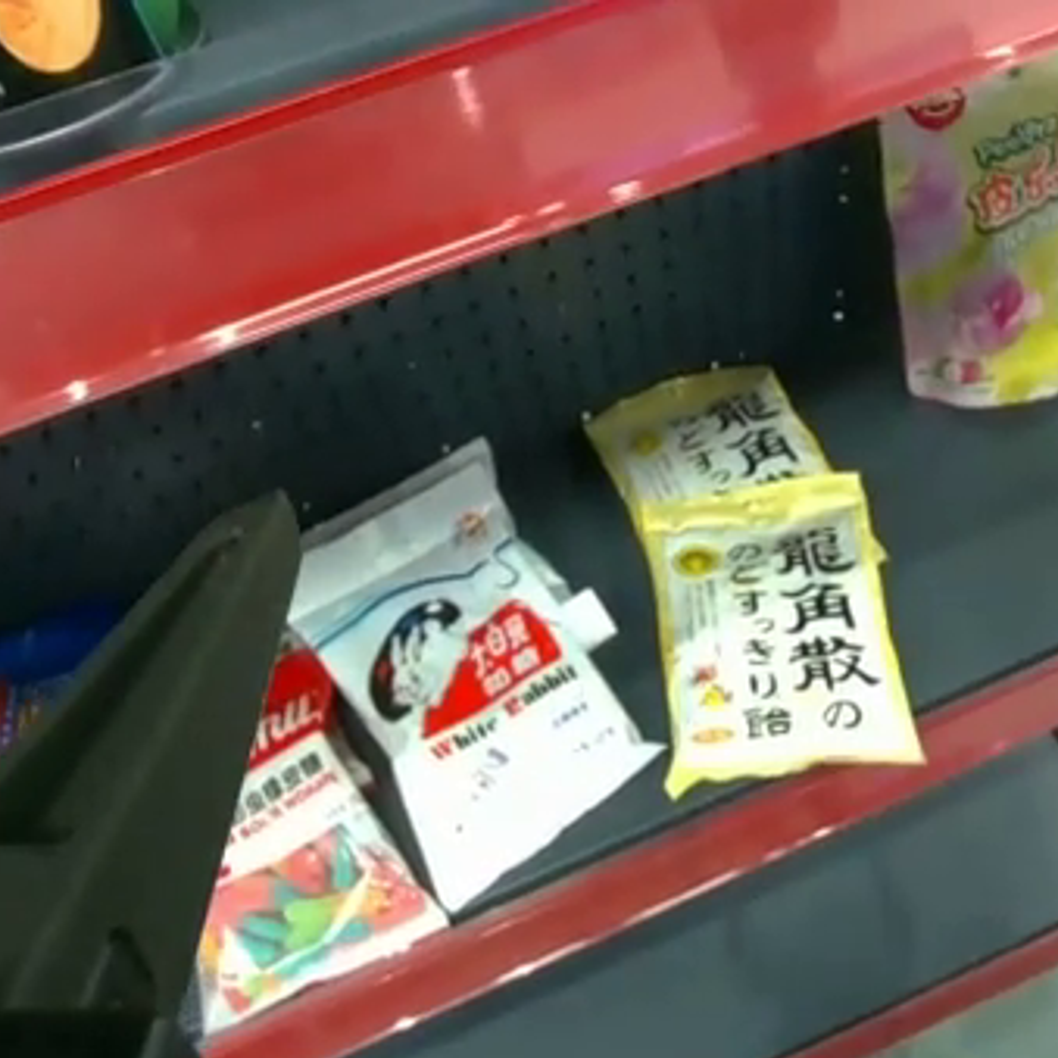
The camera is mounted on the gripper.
<question>Grasp planning: width of the pale yellow-green pouch located at (x=788, y=697)?
(1) 0.123 meters
(2) 0.186 meters
(3) 0.426 meters
(4) 0.282 meters</question>
<answer>(1)</answer>
